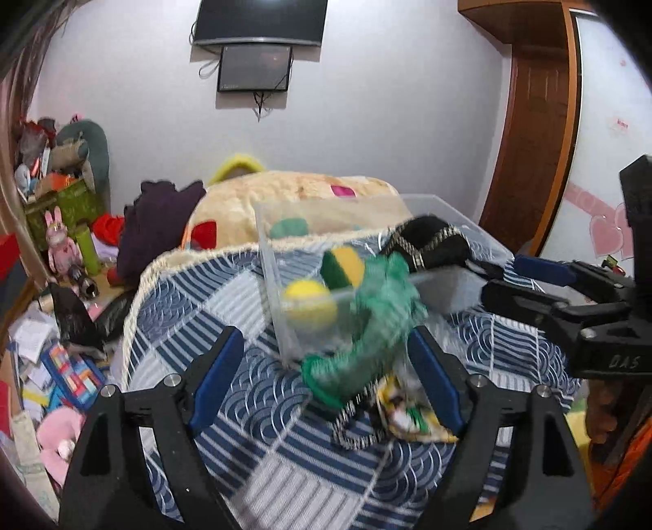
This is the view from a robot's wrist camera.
Q: The yellow ball at (x=313, y=312) — how wide is it in reality? A rough figure will do.
A: approximately 34 mm
Q: If you measured straight from the yellow-green sponge at (x=342, y=267) to the blue patterned cloth at (x=268, y=451) with a ruler, what would you get? A rough figure will do.
A: approximately 162 mm
Q: ok so the yellow ball at (x=313, y=312) and the yellow-green sponge at (x=342, y=267), which one is further away from the camera in this shot
A: the yellow-green sponge
